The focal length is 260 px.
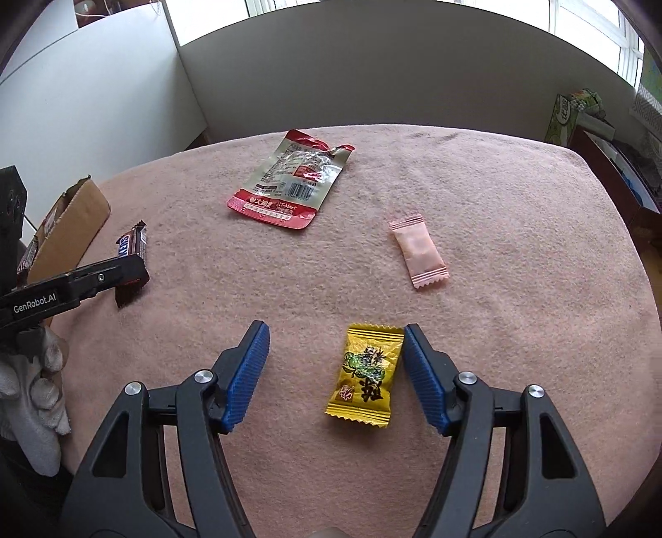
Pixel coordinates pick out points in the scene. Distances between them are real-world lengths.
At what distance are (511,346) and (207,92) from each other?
2.953 feet

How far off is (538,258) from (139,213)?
37.9 cm

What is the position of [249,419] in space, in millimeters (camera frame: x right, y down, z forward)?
(-41, 78, 103)

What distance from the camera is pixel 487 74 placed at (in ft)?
1.444

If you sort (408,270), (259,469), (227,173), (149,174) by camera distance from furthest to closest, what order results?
(149,174), (227,173), (408,270), (259,469)

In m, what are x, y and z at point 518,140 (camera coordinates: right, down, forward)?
(0.216, -0.141, 0.212)

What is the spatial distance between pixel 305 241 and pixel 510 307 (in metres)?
0.135

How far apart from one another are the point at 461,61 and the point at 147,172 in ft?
2.396

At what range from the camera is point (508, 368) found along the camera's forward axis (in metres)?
0.097

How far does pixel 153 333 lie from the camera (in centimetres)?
13.8

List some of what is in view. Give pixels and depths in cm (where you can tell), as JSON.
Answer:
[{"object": "yellow candy", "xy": [366, 375], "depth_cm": 10.3}, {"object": "green carton", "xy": [569, 112]}, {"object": "small pink sachet", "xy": [418, 250], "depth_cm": 14.4}]

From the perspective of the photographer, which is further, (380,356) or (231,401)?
(380,356)

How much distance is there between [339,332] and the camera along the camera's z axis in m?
0.128

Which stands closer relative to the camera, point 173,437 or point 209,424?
point 209,424

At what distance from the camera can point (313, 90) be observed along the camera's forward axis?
23.10 inches

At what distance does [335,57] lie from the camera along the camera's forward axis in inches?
19.69

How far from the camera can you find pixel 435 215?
0.164m

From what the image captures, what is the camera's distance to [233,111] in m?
0.656
